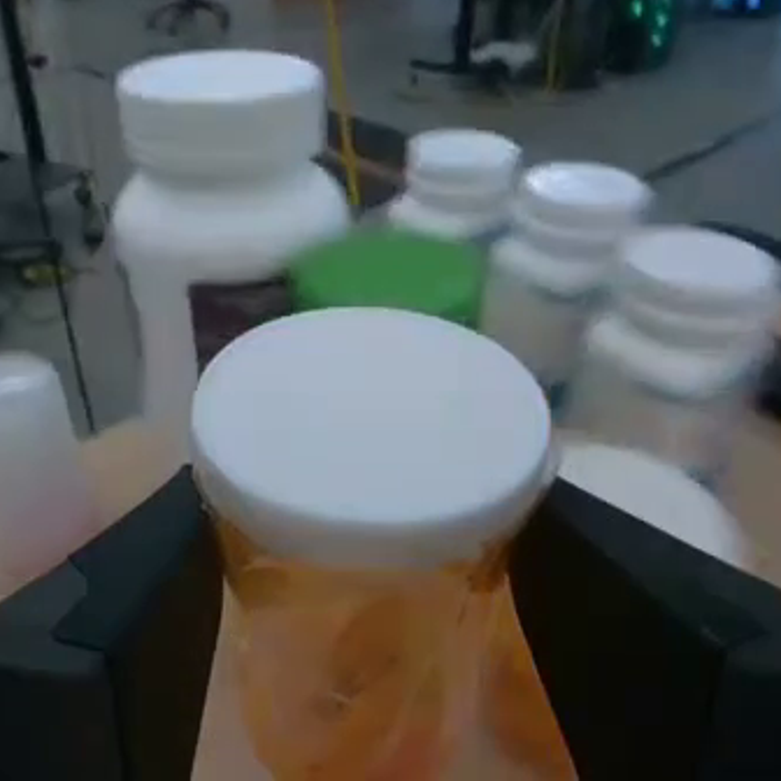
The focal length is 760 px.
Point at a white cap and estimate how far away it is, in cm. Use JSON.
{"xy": [370, 412], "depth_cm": 9.3}
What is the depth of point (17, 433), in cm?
19.4
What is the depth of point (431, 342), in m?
0.103
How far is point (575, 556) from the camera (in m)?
0.081
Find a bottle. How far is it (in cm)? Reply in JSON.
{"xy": [231, 203], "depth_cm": 18.8}
